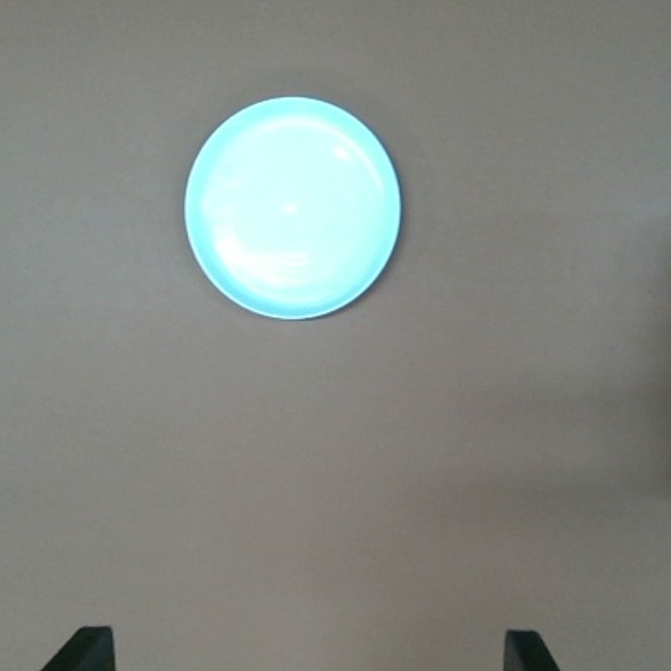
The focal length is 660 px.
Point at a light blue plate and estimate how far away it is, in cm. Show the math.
Location: (294, 197)
Endpoints: (292, 98), (292, 318)
Size in pixels = 318 - 98 = 220 px
Real size ≈ 18.5 cm
Distance = focal length · real size / size in pixels = 660 · 18.5 / 220 = 55.5 cm
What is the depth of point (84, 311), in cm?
60.9
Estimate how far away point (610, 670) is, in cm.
63.5
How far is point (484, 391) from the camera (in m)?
0.601
